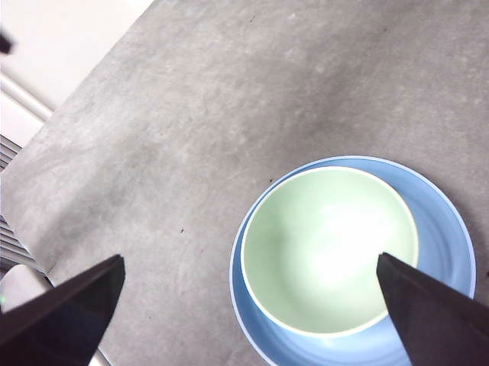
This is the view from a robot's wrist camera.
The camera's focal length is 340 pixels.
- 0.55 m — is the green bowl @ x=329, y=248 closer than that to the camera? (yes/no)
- yes
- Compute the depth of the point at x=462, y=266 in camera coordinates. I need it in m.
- Somewhere near 0.259 m.
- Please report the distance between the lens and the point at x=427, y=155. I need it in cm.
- It's about 32.5 cm away.
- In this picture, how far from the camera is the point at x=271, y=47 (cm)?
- 51.0 cm from the camera.
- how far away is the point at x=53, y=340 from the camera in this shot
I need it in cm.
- 8.6 cm, roughly.
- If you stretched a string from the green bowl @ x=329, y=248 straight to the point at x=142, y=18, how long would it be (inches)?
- The distance is about 26.9 in.
